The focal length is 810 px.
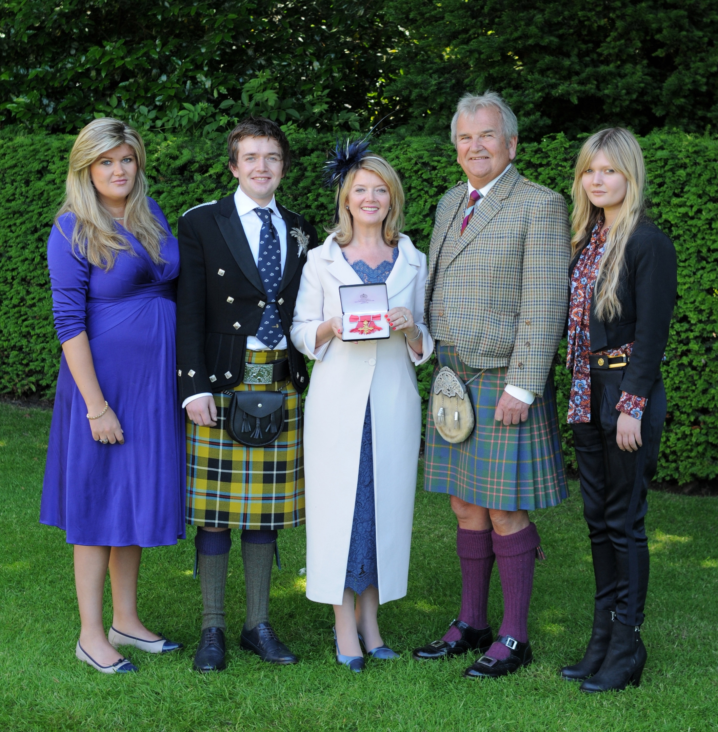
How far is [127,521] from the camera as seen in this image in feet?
9.81

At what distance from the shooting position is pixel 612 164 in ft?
8.97

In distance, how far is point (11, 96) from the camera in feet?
27.2

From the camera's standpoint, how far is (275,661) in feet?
10.1

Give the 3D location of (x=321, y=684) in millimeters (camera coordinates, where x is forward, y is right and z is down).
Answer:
(2898, -135, 1135)

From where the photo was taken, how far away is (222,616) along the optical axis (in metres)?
3.17

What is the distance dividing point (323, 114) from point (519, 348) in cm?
510

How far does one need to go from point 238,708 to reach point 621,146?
2282 mm

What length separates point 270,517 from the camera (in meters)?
3.15

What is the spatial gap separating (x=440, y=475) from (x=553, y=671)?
0.82 meters

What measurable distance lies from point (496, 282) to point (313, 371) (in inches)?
30.0

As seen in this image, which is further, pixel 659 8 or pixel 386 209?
pixel 659 8

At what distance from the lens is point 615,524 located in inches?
110

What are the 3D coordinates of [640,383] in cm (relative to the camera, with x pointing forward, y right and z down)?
(266, 92, 6)

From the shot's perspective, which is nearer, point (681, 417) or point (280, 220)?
point (280, 220)

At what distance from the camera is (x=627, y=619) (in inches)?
110

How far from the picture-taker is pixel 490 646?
10.6 ft

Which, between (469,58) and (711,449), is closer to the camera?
(711,449)

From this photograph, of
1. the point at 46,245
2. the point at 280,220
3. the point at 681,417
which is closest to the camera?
the point at 280,220

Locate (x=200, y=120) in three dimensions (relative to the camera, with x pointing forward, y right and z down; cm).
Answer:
(678, -133, -205)

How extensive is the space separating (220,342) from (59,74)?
244 inches

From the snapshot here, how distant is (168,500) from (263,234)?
1.06 m

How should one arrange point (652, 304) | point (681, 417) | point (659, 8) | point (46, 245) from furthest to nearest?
point (46, 245), point (659, 8), point (681, 417), point (652, 304)
